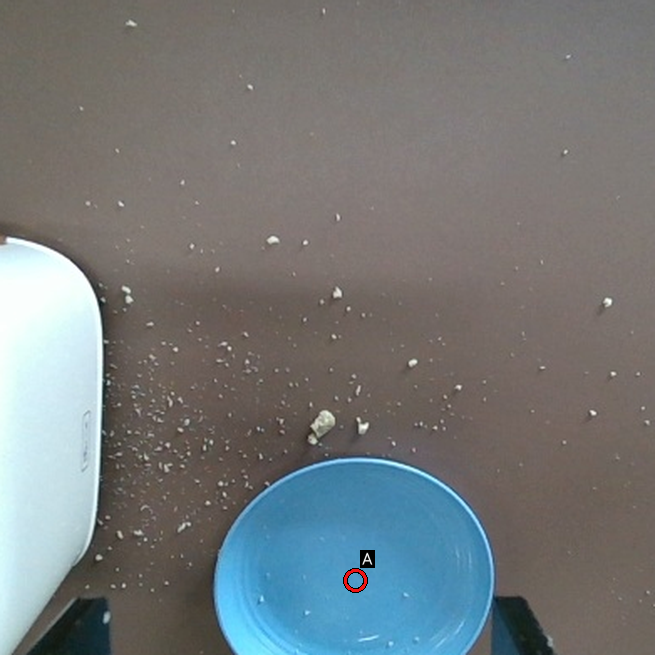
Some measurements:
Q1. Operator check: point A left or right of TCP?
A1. right

